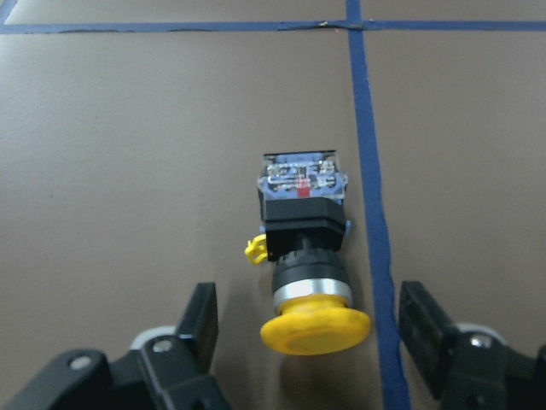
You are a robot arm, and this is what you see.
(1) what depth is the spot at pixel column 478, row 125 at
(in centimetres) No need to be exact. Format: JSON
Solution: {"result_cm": 21}
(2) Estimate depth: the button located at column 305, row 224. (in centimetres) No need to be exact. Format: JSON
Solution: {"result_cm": 15}
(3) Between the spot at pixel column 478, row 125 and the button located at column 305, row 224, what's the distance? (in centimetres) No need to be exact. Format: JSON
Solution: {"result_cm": 12}
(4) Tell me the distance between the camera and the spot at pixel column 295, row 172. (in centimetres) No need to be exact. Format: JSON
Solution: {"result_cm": 17}
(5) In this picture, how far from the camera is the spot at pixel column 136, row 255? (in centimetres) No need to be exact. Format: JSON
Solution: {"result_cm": 18}
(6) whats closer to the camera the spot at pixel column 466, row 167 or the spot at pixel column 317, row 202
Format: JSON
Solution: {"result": "spot at pixel column 317, row 202"}
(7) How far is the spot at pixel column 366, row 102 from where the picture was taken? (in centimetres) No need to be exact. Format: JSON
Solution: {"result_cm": 22}
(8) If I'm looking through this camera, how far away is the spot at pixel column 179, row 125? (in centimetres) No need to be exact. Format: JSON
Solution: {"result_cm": 22}
